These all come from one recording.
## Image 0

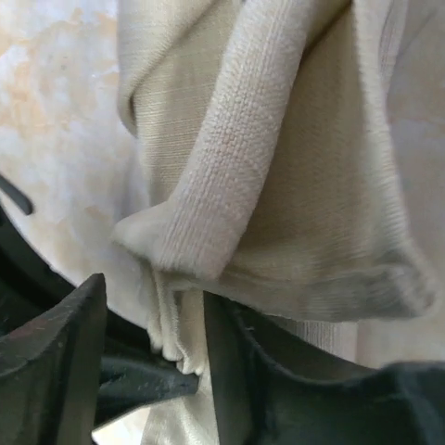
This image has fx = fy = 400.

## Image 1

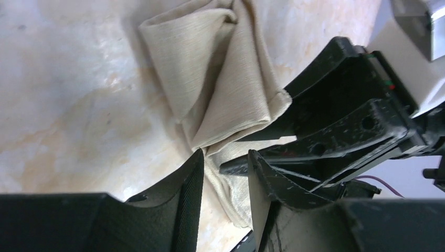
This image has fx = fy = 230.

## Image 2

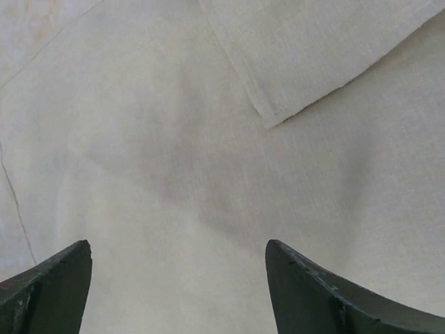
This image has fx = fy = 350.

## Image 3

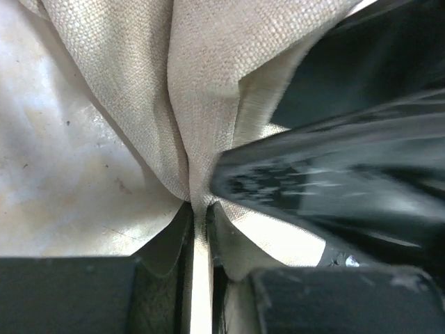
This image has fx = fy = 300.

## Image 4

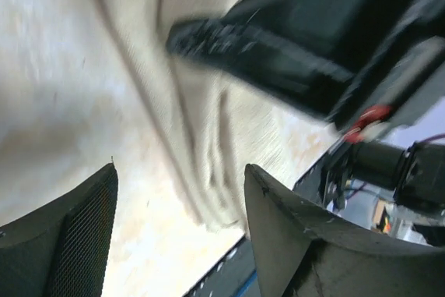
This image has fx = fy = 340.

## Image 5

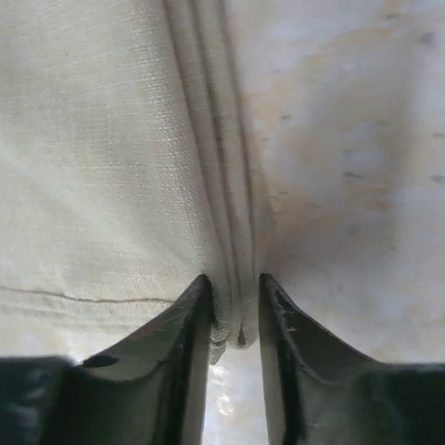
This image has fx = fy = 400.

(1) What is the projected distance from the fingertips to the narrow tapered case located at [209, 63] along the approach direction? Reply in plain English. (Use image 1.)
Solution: 5.4 centimeters.
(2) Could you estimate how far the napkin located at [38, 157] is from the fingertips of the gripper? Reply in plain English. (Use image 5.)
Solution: The gap is 9.7 centimeters.
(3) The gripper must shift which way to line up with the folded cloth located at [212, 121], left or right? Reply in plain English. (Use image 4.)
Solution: Going by the photo, right.
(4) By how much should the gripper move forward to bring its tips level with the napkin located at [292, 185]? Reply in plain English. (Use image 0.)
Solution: Something like 0.7 centimeters.
